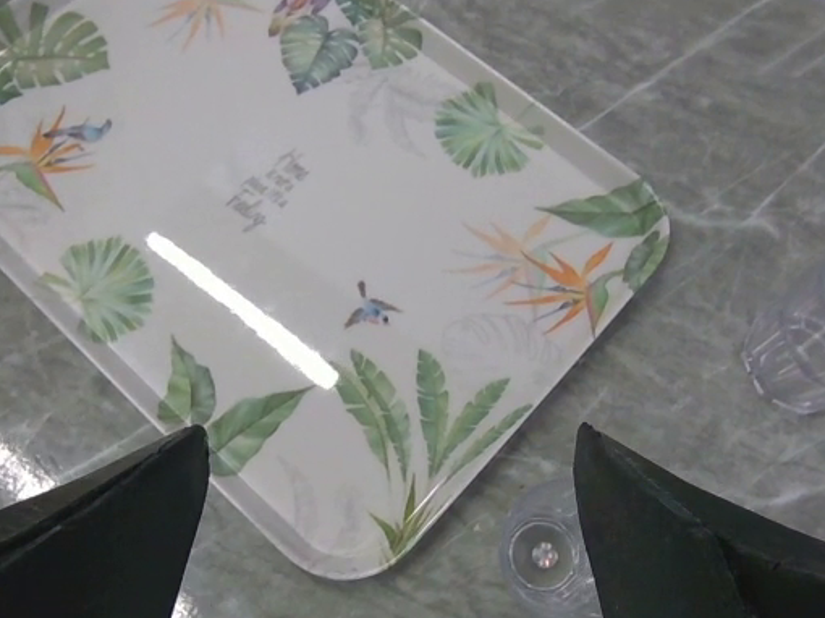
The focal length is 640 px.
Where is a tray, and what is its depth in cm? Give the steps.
Position in the image: (204, 157)
Edge pixels: (104, 371), (419, 18)
Size in pixels = sqrt((419 - 104)^2 + (371 - 18)^2) = 473 px
Physical size ≈ 31.1 cm
Depth = focal length * physical size / size in pixels = 640 * 31.1 / 473 = 42.1 cm
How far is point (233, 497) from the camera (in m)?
0.33
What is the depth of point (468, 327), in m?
0.38
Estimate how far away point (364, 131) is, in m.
0.41
